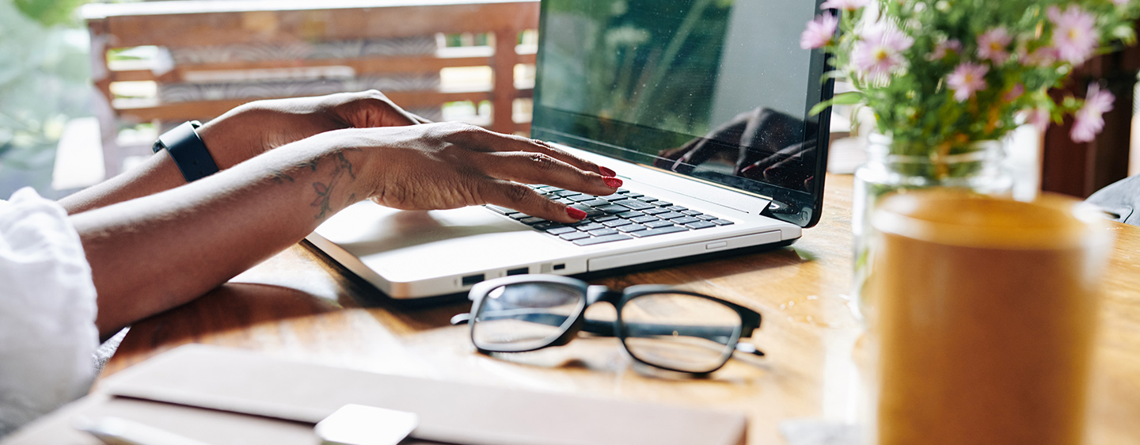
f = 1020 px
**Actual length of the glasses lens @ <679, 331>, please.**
about 56 millimetres

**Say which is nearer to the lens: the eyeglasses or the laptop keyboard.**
the eyeglasses

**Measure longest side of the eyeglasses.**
about 145 millimetres

